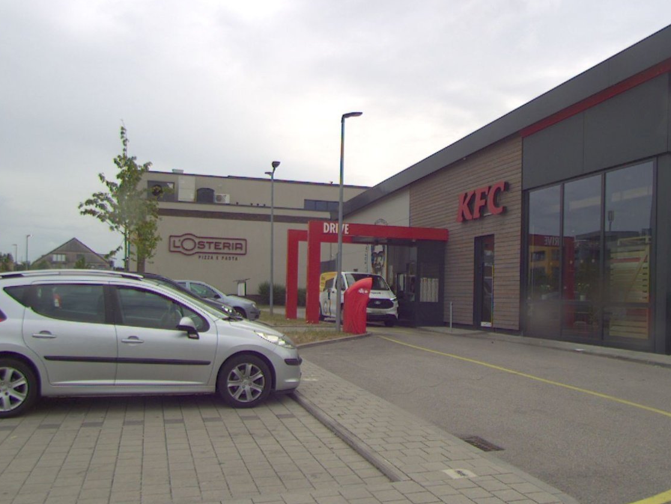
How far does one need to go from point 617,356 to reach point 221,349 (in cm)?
864

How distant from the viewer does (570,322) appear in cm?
2269

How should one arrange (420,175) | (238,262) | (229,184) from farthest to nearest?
(229,184) → (238,262) → (420,175)

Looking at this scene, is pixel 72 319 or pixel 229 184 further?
pixel 229 184

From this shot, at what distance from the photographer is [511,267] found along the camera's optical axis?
17.4 meters

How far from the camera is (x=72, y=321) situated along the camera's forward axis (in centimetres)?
640

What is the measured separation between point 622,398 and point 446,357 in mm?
4027

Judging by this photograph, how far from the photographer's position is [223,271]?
4314 cm

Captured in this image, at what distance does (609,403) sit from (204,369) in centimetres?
497

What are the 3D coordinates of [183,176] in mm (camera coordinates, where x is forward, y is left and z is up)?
(44429, 11343, 5374)

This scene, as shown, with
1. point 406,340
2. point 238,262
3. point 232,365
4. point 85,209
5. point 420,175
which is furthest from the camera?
point 238,262

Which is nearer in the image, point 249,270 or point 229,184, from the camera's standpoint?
point 249,270

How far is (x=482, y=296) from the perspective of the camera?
22869 millimetres

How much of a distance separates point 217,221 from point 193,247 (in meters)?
2.52

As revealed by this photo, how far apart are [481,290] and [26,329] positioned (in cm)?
1902

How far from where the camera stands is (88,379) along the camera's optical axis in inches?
249

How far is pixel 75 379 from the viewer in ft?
20.6

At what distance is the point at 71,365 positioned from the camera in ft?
20.6

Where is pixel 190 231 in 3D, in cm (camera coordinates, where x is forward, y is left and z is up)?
(4258, 1047, 140)

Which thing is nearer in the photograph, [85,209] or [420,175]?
[85,209]

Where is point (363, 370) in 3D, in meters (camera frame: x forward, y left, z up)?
(9.71, -0.47, -1.89)

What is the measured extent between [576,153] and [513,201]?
8.91ft

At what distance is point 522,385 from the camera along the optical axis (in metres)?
8.47
